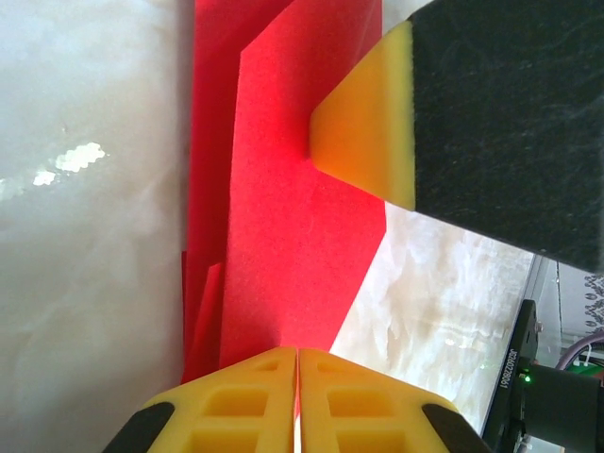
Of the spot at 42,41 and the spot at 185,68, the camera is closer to the spot at 42,41.
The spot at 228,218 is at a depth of 86 millimeters.
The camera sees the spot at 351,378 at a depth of 73 millimeters.
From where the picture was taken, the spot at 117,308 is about 76 millimeters away.
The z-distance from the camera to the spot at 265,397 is 70 millimeters.
